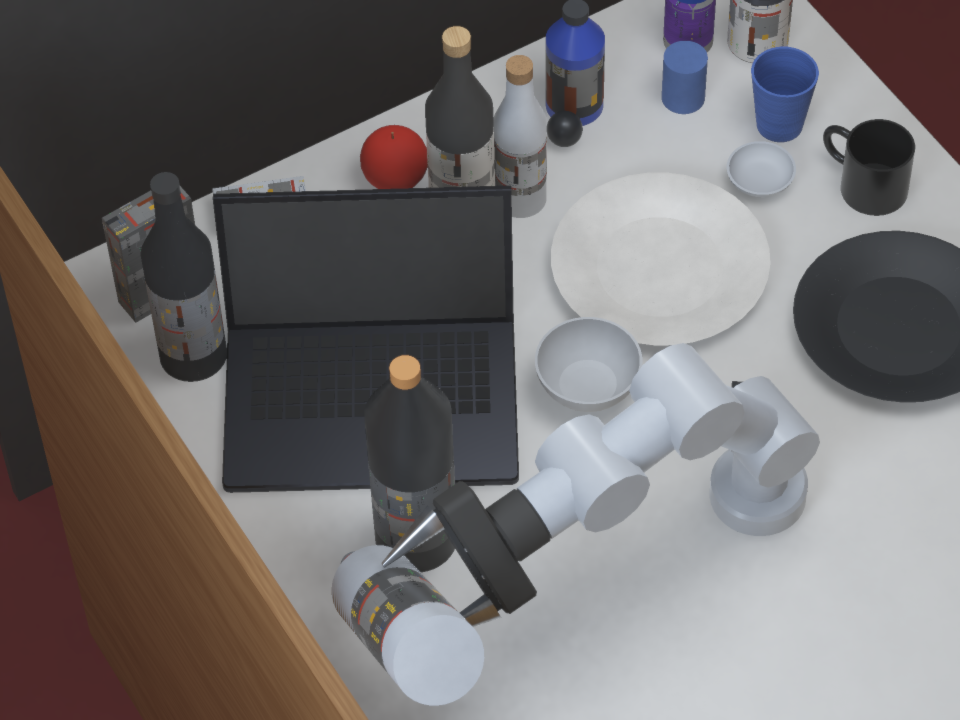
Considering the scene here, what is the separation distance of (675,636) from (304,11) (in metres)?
1.052

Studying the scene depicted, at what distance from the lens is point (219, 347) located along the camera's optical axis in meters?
3.202

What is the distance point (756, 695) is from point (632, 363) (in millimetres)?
420

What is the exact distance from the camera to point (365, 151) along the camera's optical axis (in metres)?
3.334

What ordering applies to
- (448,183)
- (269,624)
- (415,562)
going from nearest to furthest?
(269,624) → (415,562) → (448,183)

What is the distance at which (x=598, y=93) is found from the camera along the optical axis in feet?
11.152

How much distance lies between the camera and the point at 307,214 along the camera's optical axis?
3.128 meters

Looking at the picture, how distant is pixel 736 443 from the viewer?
9.621ft

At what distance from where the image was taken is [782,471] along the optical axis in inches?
118.26

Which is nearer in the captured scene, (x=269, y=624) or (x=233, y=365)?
(x=269, y=624)

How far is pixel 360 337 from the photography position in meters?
3.235

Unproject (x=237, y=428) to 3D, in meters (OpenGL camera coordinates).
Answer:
(-0.265, -0.075, -3.167)

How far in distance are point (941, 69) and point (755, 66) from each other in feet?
4.029

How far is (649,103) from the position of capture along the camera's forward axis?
344.7 centimetres

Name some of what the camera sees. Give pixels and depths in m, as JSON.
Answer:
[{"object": "bowl", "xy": [587, 363], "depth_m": 3.219}, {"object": "bottle", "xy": [407, 626], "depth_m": 2.675}]

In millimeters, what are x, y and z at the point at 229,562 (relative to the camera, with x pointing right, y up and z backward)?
(-247, -200, -2860)

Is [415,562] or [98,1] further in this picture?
[98,1]

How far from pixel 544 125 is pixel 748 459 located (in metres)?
0.493
